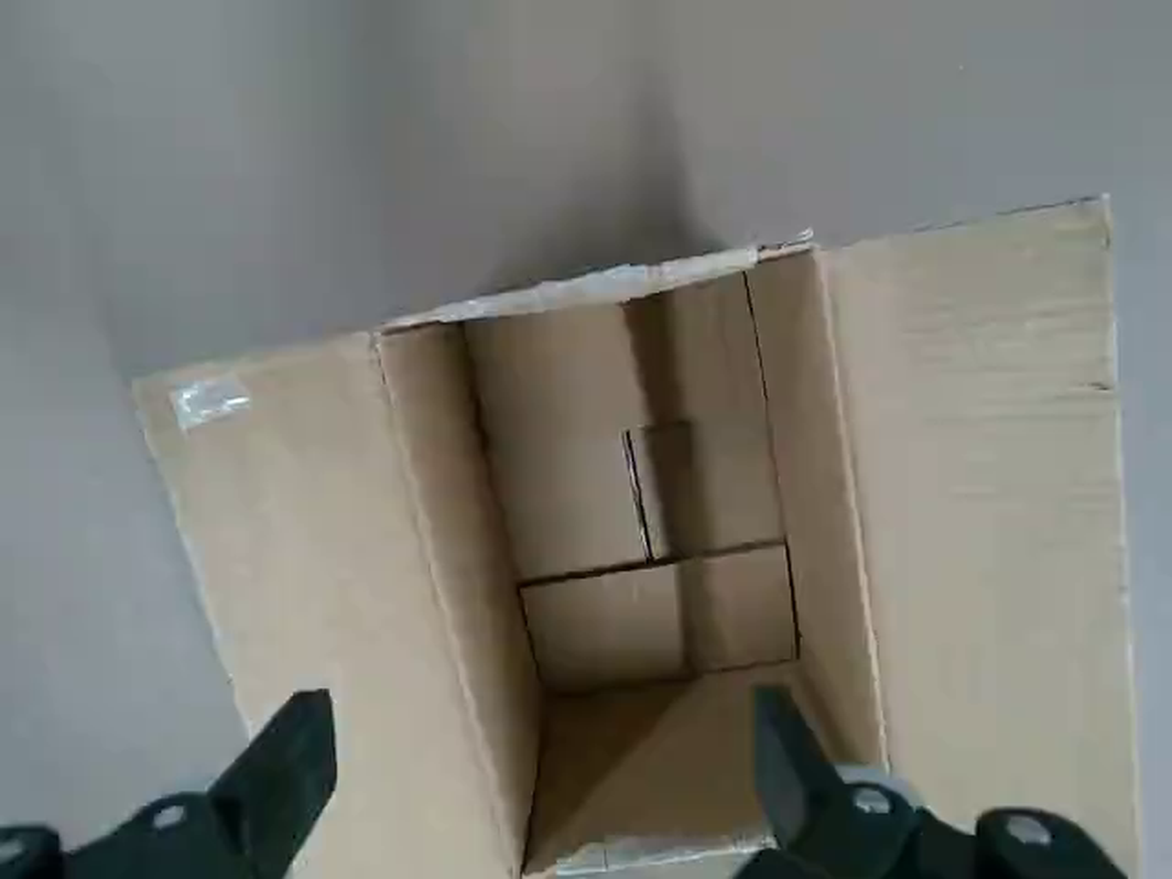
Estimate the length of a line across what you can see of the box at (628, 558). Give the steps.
True size: about 43.7 cm
Endpoints: (200, 580), (1122, 534)
Apparent size = sqrt((1122 - 200)^2 + (580 - 534)^2) = 923 px
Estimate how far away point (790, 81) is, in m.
0.515
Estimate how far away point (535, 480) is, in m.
0.581
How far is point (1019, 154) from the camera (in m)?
0.519
